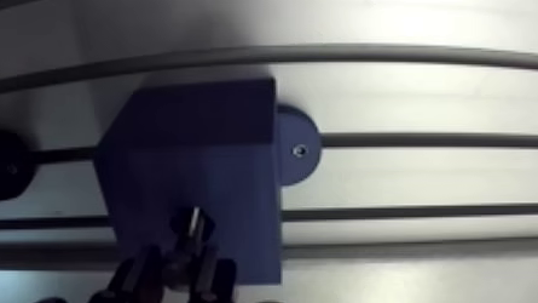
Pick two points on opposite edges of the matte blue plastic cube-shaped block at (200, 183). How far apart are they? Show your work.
Physical span ~ 7.3 cm
Endpoints: (101, 188), (278, 180)
Span in the image = sqrt((278 - 101)**2 + (188 - 180)**2) = 177 px
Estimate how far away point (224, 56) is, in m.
0.228
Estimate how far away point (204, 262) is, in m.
0.159
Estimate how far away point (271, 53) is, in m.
0.227
